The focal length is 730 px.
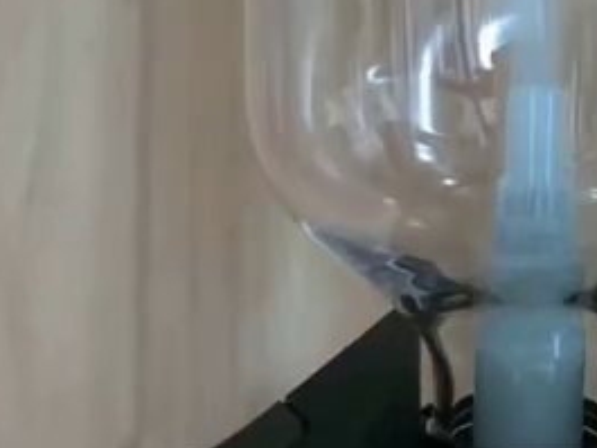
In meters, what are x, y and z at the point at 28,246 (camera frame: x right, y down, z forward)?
(-0.056, 0.005, 0.171)

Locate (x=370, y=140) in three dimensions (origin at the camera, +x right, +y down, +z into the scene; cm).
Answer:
(1.2, -1.3, 11.8)

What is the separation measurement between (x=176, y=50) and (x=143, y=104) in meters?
0.014

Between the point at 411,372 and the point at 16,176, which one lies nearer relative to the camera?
the point at 411,372

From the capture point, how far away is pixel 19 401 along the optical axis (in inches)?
6.54

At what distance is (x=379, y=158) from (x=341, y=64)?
0.066 feet

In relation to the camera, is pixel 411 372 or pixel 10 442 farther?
pixel 10 442

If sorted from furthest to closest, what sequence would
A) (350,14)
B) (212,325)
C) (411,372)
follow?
1. (212,325)
2. (350,14)
3. (411,372)

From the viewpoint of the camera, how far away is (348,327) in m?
0.150

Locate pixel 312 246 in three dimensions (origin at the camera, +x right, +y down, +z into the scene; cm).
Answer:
(0.4, 0.5, 15.5)

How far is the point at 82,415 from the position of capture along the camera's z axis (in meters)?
0.162

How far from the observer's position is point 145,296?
6.40 inches

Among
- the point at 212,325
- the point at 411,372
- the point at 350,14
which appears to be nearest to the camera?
the point at 411,372

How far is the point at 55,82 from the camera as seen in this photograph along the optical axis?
177 millimetres

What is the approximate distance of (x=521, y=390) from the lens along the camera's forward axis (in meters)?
0.085

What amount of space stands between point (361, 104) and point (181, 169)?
0.186 ft

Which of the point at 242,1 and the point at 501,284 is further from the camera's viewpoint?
the point at 242,1

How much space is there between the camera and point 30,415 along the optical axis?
165 millimetres

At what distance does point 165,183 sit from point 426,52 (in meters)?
0.071

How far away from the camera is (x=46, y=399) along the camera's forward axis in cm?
16.5

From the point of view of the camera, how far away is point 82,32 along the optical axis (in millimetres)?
177

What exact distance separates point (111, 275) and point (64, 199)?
20 millimetres

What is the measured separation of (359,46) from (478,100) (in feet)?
0.081
